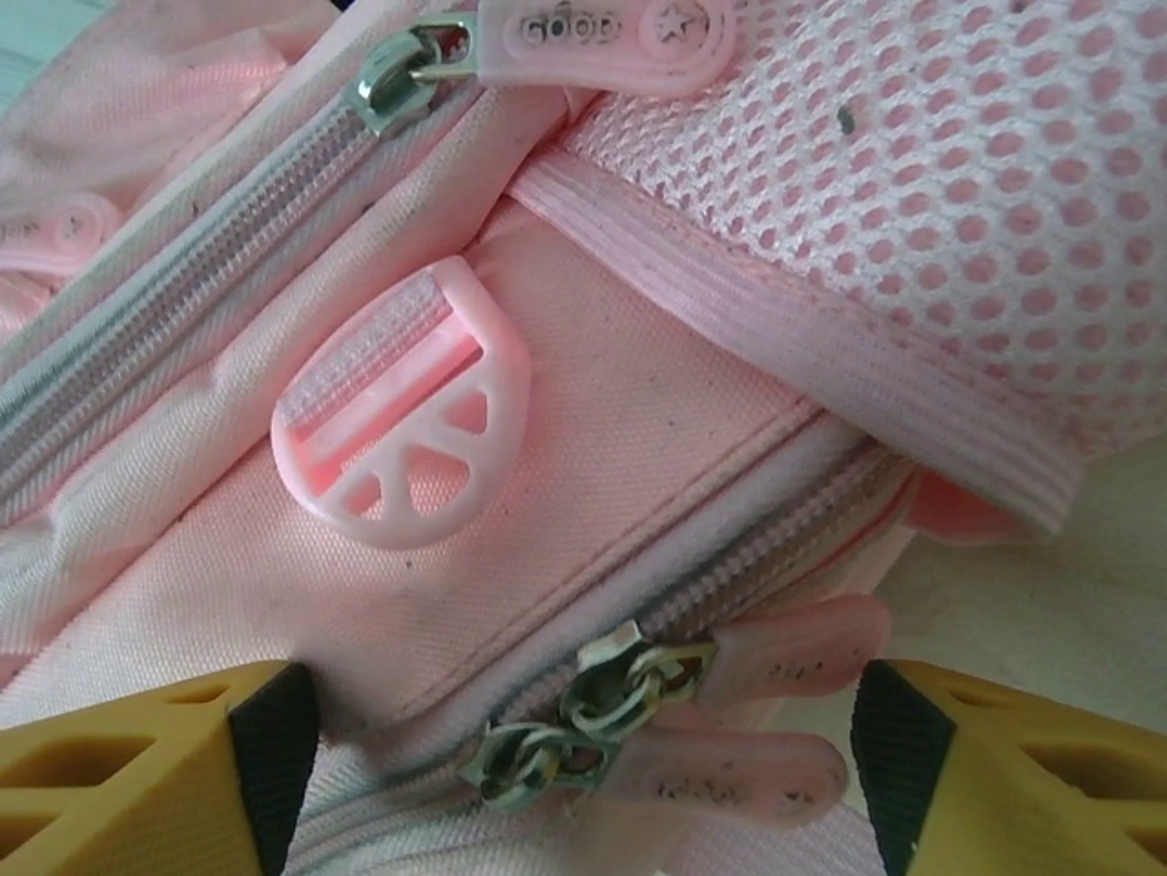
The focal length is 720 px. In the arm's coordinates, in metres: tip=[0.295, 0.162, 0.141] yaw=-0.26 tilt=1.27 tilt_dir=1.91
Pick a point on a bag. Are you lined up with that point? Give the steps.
Bag: at (609, 375)
Where the gripper would land, going straight down: (584, 692)
Error right in the picture ≈ 0.017 m
Error up in the picture ≈ 0.038 m
Picture right, in the arm's axes = (cos(yaw), sin(yaw)) = (cos(-0.26), sin(-0.26)) = (0.966, -0.257)
Picture up, in the arm's axes = (-sin(yaw), cos(yaw)) = (0.257, 0.966)
Move = error right × picture right + error up × picture up = 0.017 × (0.966, -0.257) + 0.038 × (0.257, 0.966) = (0.026, 0.032) m
New position = tip + move = (0.295, 0.162) + (0.026, 0.032) = (0.321, 0.194) m
Distance to move = √(0.026² + 0.032²) = 0.041 m
Lined up (within 0.02 m)? 0.041 ≥ 0.02, so no
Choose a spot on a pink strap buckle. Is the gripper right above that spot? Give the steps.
Pink strap buckle: at (398, 427)
Where the gripper would land, going straight down: (584, 692)
Error right in the picture ≈ 0.006 m, after correcting for the viewing angle (in raw pixels, the point is left of the landing spot)
Error up in the picture ≈ 0.029 m
Picture right, in the arm's axes = (cos(yaw), sin(yaw)) = (cos(-0.26), sin(-0.26)) = (0.966, -0.257)
Picture up, in the arm's axes = (-sin(yaw), cos(yaw)) = (0.257, 0.966)
Move = error right × picture right + error up × picture up = 0.006 × (0.966, -0.257) + 0.029 × (0.257, 0.966) = (0.013, 0.026) m
New position = tip + move = (0.295, 0.162) + (0.013, 0.026) = (0.308, 0.188) m
Distance to move = √(0.013² + 0.026²) = 0.029 m
Lined up (within 0.02 m)? 0.029 ≥ 0.02, so no
